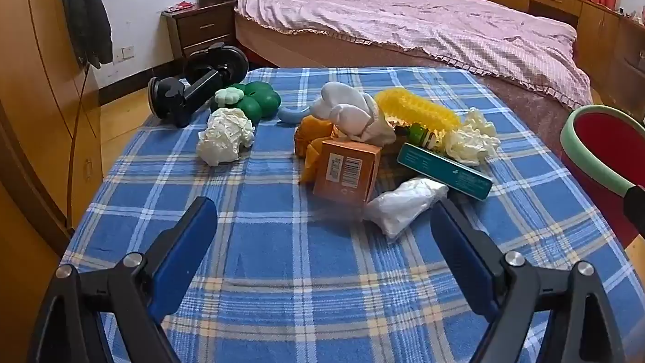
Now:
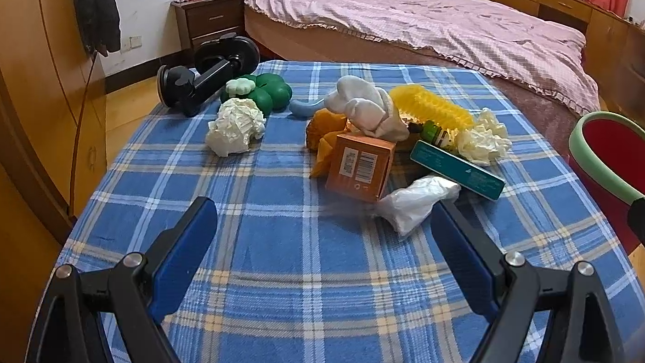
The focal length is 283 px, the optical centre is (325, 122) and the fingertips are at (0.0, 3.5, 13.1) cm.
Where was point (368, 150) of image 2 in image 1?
[353, 155]
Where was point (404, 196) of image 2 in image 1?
[392, 199]
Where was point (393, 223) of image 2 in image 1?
[381, 226]
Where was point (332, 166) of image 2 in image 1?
[319, 172]
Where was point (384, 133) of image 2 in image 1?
[371, 137]
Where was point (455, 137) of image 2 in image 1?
[442, 138]
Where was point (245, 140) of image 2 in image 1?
[234, 149]
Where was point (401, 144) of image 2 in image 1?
[388, 147]
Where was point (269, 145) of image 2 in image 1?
[259, 153]
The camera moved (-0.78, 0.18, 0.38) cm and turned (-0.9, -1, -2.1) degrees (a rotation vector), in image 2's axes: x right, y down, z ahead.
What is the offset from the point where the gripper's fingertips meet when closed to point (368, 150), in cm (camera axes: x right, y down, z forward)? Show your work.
Same point in image 1: (353, 155)
Lens distortion: small
With the camera's turn undone = (353, 155) rotated by (0.9, 1, 2.1) degrees = (357, 152)
Disparity in x = 357 − 368 = -11 px
Pixels from centre = 357 − 325 = 32 px
Depth = (focal length × move right − pixels from centre × move ahead) / disparity = (283 × (-0.78) − 32 × 0.38) / (-11) = (-220.74 − 12.16) / (-11) = -232.9 / (-11) = 21.2 cm
Right of the camera = (x − centre x) × depth / focal length = (368 − 325) × 21.2 / 283 = 3.2 cm
Down from the camera = (y − centre y) × depth / focal length = (150 − 122) × 21.2 / 283 = 2.1 cm
From the fingertips = (right, down, depth) − fingertips = (3.2, 2.1, 21.2) − (0.0, 3.5, 13.1) = (3.2, -1.4, 8.1) cm
Between the fingers? no
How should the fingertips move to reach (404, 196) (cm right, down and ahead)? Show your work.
Same point in image 1: (392, 199)
Lens distortion: too large to triangulate
Depth ≈ 20.1 cm
Right of the camera ≈ 6.0 cm
Down from the camera ≈ 5.5 cm
From the fingertips = (right, down, depth) − fingertips = (6.0, 5.5, 20.1) − (0.0, 3.5, 13.1) = (6.0, 2.0, 7.0) cm
Between the fingers? no
